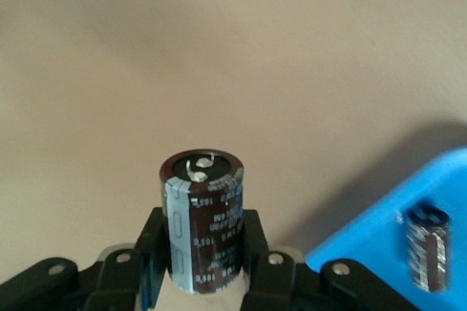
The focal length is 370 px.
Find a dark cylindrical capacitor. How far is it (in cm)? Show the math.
Location: (201, 179)
Edges: (201, 150), (201, 293)
Size in pixels = 293 - 150 = 143 px
Real size ~ 5.2 cm
Depth = focal length * real size / size in pixels = 370 * 5.2 / 143 = 13.5 cm
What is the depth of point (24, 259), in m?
0.420
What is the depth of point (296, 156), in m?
0.310
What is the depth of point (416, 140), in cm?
28.4
